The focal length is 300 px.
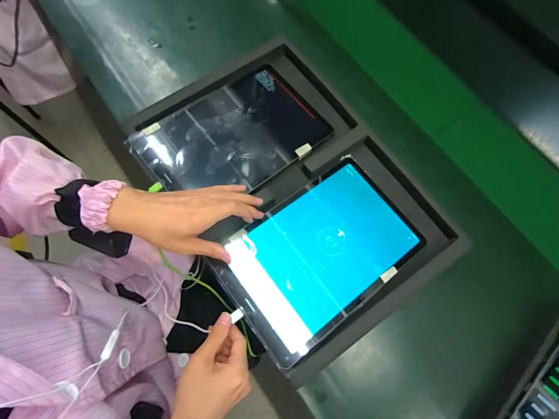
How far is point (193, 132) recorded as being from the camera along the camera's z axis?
0.434 metres

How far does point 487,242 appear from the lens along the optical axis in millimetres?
451

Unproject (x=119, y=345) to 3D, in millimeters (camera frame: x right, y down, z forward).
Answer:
(-165, 141, 311)

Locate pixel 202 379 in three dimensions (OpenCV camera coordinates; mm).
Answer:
(-78, 175, 309)

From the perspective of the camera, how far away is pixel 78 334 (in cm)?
25.7

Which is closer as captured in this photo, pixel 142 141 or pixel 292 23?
pixel 142 141

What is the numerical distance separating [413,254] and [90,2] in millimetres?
703

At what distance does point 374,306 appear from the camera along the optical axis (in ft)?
1.236

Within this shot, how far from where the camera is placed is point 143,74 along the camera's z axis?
1.695ft

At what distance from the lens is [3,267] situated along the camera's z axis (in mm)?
237

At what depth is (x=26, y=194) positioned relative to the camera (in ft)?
0.987

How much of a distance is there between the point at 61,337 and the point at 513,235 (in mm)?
558

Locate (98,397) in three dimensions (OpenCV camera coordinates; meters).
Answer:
(-0.147, 0.153, 0.245)

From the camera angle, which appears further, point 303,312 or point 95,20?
point 95,20

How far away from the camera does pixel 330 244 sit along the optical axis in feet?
1.315

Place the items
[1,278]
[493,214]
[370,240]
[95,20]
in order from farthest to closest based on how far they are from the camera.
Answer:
[95,20], [493,214], [370,240], [1,278]

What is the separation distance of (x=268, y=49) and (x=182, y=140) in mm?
210

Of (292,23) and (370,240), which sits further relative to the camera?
(292,23)

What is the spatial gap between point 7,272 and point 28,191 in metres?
0.099

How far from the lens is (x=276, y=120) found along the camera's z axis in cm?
46.4

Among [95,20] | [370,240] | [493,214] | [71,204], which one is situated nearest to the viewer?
[71,204]

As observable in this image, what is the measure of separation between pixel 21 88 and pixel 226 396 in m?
0.942

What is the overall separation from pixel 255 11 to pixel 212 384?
59.4 cm
